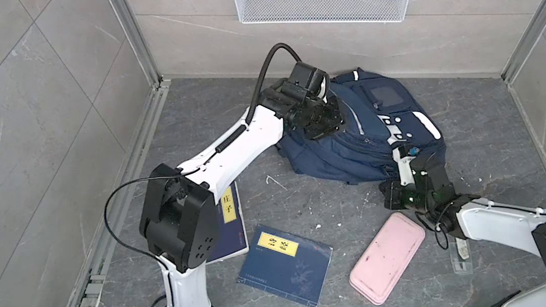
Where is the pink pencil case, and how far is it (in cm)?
(380, 267), 82.6 cm
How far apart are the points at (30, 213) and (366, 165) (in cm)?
71.0
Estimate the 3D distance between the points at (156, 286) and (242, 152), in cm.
49.1
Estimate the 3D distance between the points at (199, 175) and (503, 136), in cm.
92.3
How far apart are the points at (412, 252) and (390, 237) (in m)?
0.06
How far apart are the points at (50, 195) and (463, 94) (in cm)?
113.7
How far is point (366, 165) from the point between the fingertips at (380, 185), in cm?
8.6
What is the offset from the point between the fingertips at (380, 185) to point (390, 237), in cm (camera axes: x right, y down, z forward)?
1.0, 10.5, -6.9
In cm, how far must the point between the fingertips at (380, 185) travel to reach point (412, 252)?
17.0
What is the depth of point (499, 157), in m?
1.04
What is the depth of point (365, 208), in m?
0.94
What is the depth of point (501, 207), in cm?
59.4
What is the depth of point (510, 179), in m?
1.00
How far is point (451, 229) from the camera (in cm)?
68.3
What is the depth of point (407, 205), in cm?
81.4
